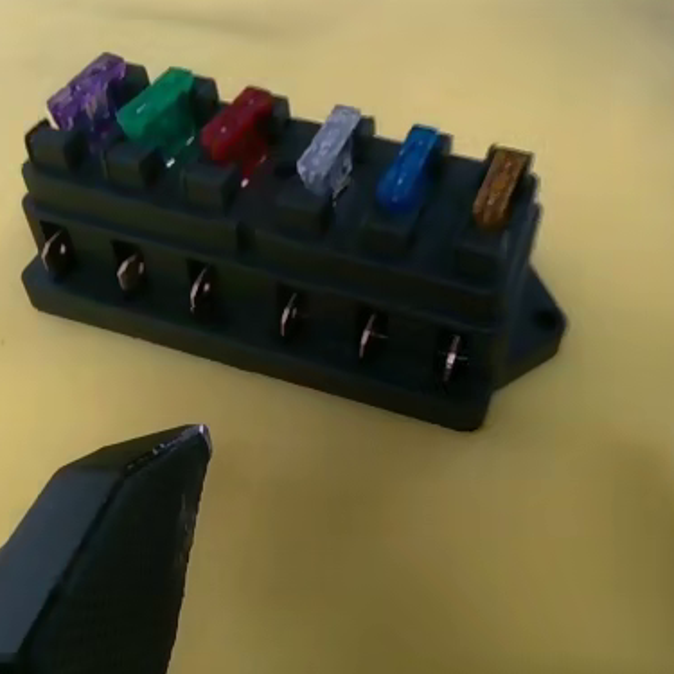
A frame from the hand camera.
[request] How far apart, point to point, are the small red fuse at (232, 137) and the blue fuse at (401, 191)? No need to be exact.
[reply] 34 mm.
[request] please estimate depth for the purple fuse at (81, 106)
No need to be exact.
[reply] 132 mm.
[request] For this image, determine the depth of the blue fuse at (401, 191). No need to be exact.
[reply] 118 mm.
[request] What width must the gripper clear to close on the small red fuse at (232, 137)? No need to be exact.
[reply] 11 mm.
